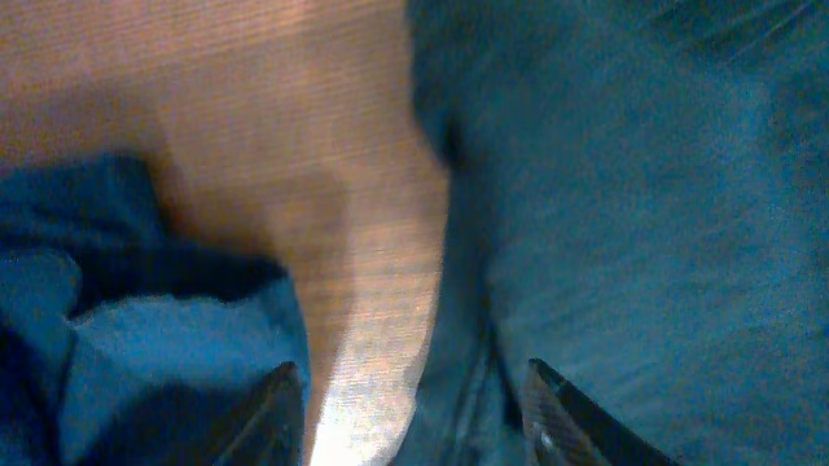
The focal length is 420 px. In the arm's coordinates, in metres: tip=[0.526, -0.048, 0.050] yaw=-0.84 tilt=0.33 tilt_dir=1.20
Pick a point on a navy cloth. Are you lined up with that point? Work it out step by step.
Navy cloth: at (150, 321)
Where the gripper would land: (436, 303)
Gap right in the picture ≈ -0.088 m
Gap up in the picture ≈ -0.001 m
Picture right, in the arm's axes = (cos(yaw), sin(yaw)) = (cos(-0.84), sin(-0.84)) = (0.667, -0.745)
Picture up, in the arm's axes = (-sin(yaw), cos(yaw)) = (0.745, 0.667)
Move = gap right × picture right + gap up × picture up = -0.088 × (0.667, -0.745) + (-0.001) × (0.745, 0.667) = (-0.059, 0.065) m
Target = tip + move = (0.526, -0.048) + (-0.059, 0.065) = (0.467, 0.017) m
Length of the move = √((-0.059)² + 0.065²) = 0.088 m
Lined up (within 0.02 m)? 0.088 ≥ 0.02, so no
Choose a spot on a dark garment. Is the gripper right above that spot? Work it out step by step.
Dark garment: at (623, 117)
Where the gripper would land: (436, 303)
Gap right in the picture ≈ 0.057 m
Gap up in the picture ≈ 0.065 m
Picture right, in the arm's axes = (cos(yaw), sin(yaw)) = (cos(-0.84), sin(-0.84)) = (0.667, -0.745)
Picture up, in the arm's axes = (-sin(yaw), cos(yaw)) = (0.745, 0.667)
Move = gap right × picture right + gap up × picture up = 0.057 × (0.667, -0.745) + 0.065 × (0.745, 0.667) = (0.086, 0.001) m
Target = tip + move = (0.526, -0.048) + (0.086, 0.001) = (0.612, -0.047) m
Length of the move = √(0.086² + 0.001²) = 0.086 m
Lined up (within 0.02 m)? 0.086 ≥ 0.02, so no
